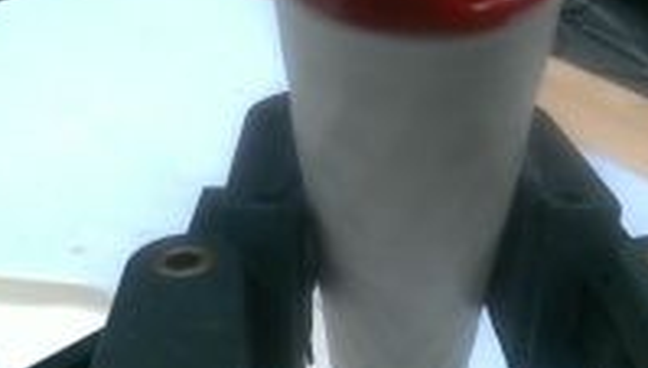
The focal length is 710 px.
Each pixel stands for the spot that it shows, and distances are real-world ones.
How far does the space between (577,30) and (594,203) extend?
5.990 feet

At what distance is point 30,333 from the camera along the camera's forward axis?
0.259m

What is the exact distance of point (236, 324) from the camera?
0.212ft

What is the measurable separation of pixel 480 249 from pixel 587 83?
38.1 cm

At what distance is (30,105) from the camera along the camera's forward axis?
351 millimetres

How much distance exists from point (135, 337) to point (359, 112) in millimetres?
28

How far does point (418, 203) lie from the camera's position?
0.236 ft

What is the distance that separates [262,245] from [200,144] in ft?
0.873

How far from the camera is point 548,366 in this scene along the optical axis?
0.083 metres

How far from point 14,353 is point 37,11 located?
0.773ft

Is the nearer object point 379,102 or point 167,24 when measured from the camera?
point 379,102

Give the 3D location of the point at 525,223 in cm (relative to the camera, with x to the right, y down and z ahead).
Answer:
(2.3, 0.4, 8.1)

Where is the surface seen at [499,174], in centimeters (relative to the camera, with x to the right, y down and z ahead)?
(1.8, -0.1, 7.3)

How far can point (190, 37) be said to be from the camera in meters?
0.404

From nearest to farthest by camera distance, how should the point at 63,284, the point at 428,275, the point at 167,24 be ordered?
the point at 428,275
the point at 63,284
the point at 167,24

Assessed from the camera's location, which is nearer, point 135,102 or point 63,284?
point 63,284

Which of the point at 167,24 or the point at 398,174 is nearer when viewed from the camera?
the point at 398,174

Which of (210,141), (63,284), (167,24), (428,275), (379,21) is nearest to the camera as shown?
(379,21)

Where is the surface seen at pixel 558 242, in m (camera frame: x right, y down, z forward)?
(0.025, 0.006, 0.077)

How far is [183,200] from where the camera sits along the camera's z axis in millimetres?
312

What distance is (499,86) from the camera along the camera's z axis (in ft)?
0.203

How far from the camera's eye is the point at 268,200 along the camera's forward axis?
0.079 meters

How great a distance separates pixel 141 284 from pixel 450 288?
0.117 ft
